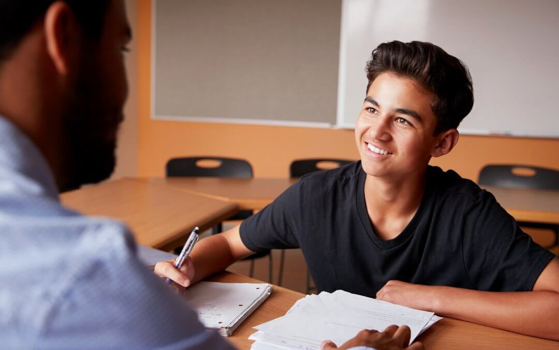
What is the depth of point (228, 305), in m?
1.17
